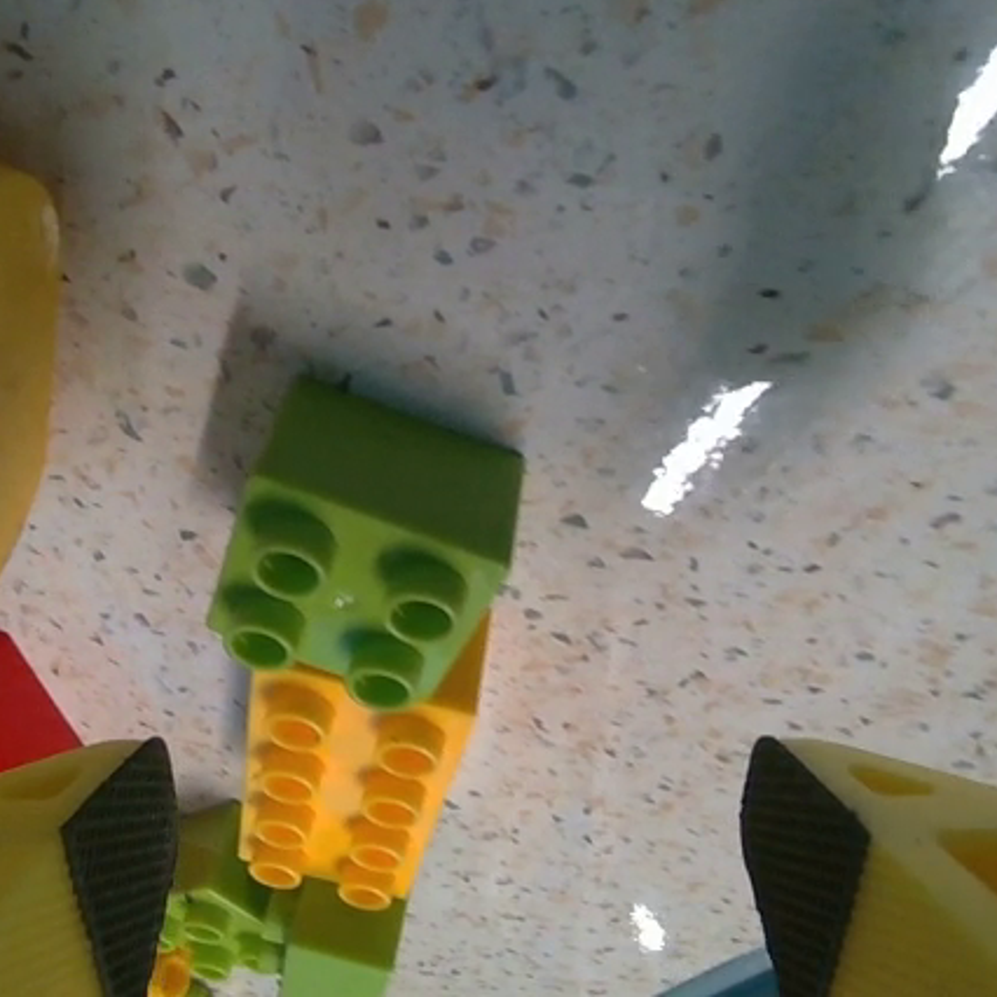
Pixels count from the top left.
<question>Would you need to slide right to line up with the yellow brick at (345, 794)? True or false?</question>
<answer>false</answer>
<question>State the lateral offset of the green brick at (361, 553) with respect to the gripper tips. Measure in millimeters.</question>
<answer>11 mm to the left</answer>
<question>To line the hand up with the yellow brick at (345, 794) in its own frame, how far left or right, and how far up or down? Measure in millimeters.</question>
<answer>17 mm to the left; 40 mm down</answer>
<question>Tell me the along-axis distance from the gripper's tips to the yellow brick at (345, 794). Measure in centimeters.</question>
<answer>3.6 cm</answer>
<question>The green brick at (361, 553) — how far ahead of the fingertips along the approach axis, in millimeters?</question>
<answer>21 mm</answer>
